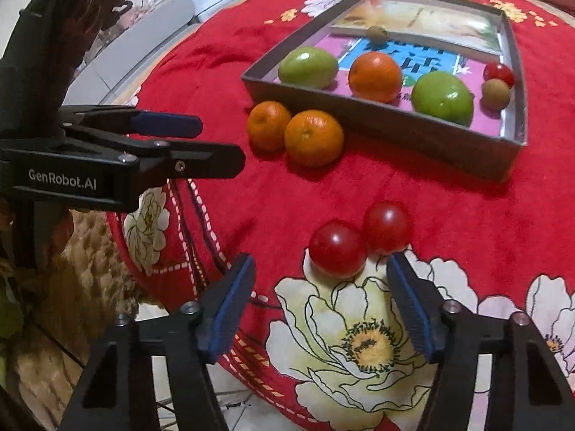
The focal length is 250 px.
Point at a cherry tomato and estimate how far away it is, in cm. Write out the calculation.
Pixel: (337, 251)
Endpoints: (318, 229), (359, 270)
Size in the image = √((359 - 318)² + (270 - 229)²) = 58 px
Actual size ≈ 3.1 cm
Distance from the camera = focal length · actual size / size in the image = 250 · 3.1 / 58 = 13.4 cm
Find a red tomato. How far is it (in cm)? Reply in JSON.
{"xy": [495, 70], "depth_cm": 15.9}
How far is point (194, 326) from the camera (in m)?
0.068
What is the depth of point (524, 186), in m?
0.128
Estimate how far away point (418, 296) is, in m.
0.081
